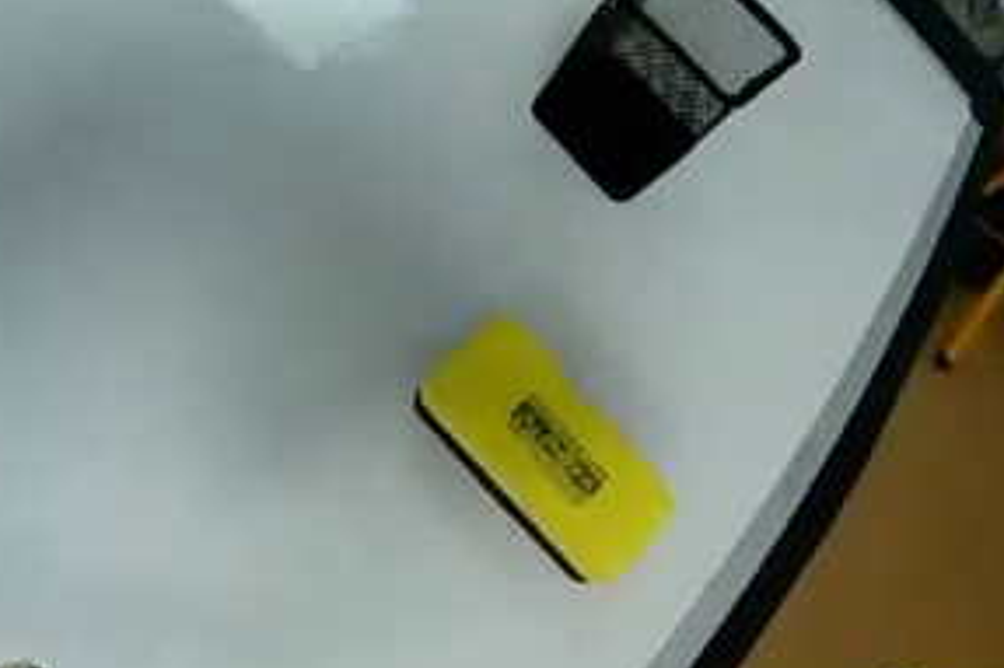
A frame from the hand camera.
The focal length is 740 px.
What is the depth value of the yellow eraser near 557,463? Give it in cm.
Close to 28.1 centimetres.
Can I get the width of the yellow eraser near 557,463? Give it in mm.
Around 53 millimetres, I'd say.
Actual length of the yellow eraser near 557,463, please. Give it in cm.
Somewhere around 10.9 centimetres.
